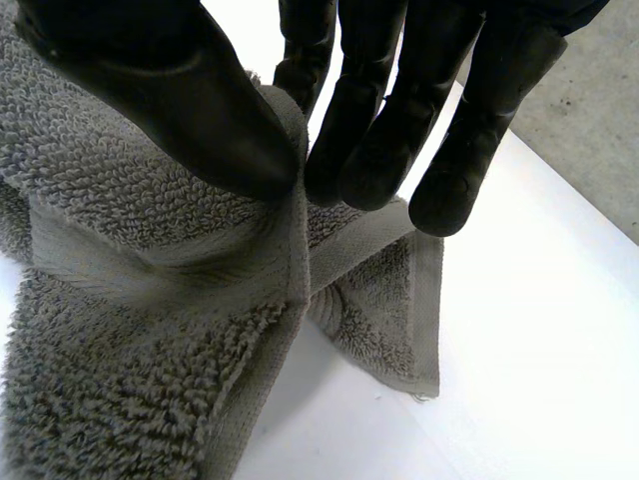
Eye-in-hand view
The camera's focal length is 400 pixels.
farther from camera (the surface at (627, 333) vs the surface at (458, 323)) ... surface at (627, 333)
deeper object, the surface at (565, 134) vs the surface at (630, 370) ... surface at (565, 134)
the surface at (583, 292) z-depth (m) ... 0.366
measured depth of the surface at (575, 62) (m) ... 0.544
